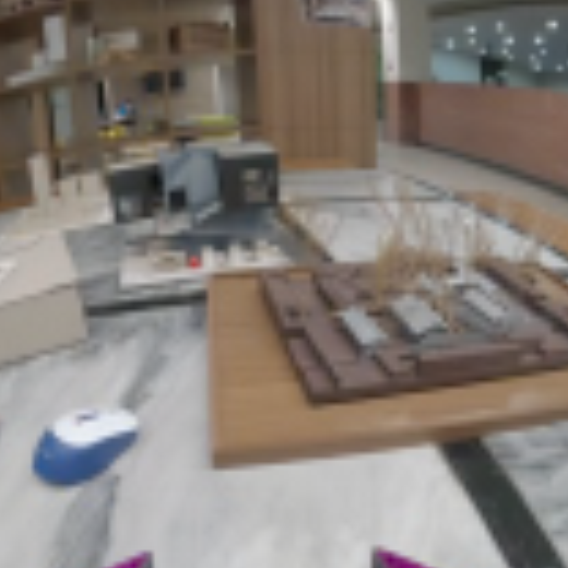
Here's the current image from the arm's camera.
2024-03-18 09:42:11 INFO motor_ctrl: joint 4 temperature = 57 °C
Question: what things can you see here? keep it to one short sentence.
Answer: there's a computer mouse, a brown model on a wooden board, some other models behind it, a pale box and shelves in the background.

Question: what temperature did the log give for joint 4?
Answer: the log gave 57 °C for joint 4.

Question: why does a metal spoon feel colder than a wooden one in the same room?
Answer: metal conducts heat away from your hand faster than wood does.

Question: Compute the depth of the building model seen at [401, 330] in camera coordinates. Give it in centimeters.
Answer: 54.7cm

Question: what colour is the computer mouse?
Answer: blue and white

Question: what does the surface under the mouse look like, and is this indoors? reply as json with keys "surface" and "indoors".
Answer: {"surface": "pale marble pattern with grey veins", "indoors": true}

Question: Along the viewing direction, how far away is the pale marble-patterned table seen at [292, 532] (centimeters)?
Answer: 32.0cm

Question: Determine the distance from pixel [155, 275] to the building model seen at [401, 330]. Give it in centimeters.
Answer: 44.2cm

